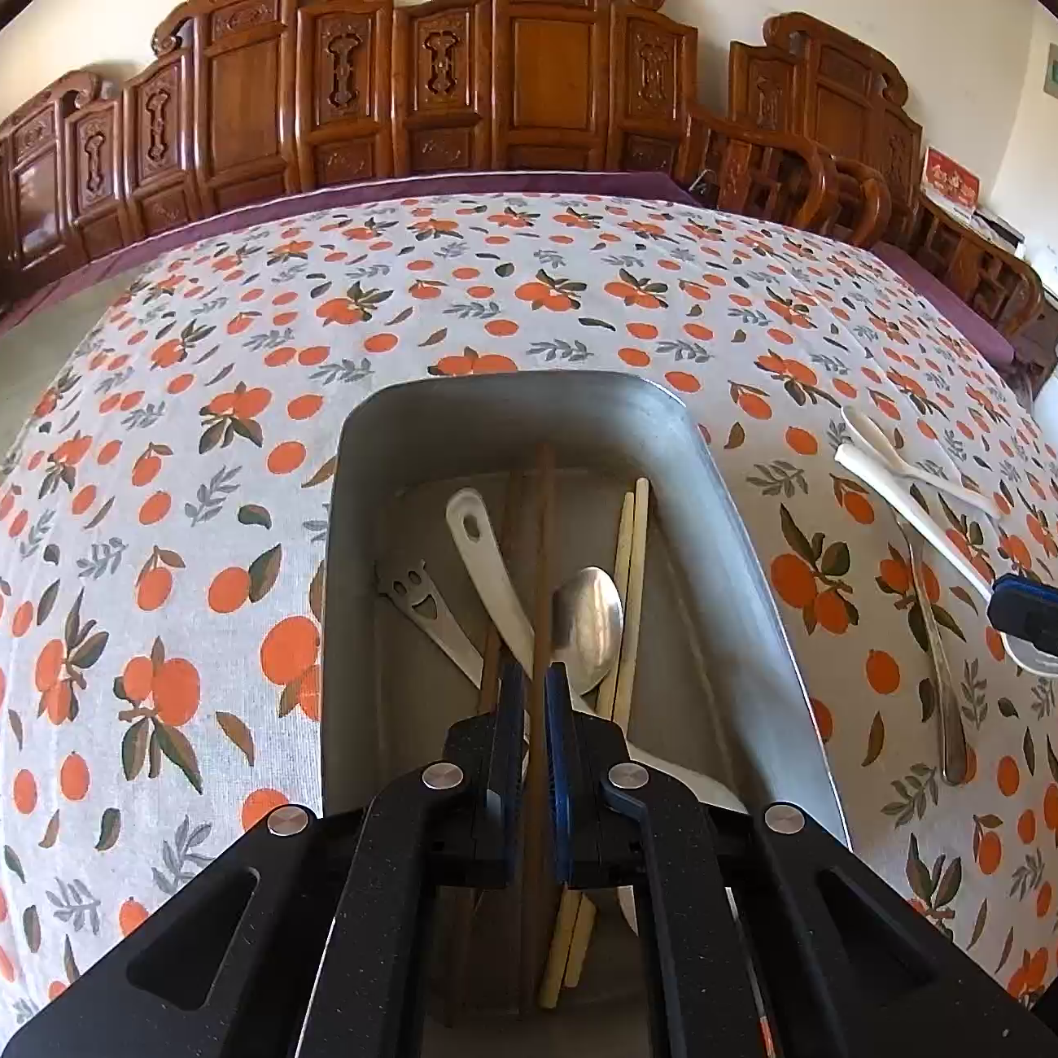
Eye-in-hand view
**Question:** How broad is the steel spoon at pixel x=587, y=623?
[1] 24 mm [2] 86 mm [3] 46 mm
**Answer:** [1] 24 mm

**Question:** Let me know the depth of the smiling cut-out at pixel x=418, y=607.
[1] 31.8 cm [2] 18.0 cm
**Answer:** [2] 18.0 cm

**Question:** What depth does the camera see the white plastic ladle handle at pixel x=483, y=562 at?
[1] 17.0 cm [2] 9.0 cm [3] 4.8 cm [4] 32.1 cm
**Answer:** [1] 17.0 cm

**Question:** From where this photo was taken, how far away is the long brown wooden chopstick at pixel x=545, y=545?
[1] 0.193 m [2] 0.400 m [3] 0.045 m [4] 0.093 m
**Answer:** [1] 0.193 m

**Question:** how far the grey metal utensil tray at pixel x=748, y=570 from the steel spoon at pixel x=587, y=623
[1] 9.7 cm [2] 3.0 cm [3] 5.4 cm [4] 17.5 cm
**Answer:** [3] 5.4 cm

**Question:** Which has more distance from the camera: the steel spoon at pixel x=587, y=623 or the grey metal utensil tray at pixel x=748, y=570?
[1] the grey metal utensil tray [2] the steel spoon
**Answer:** [2] the steel spoon

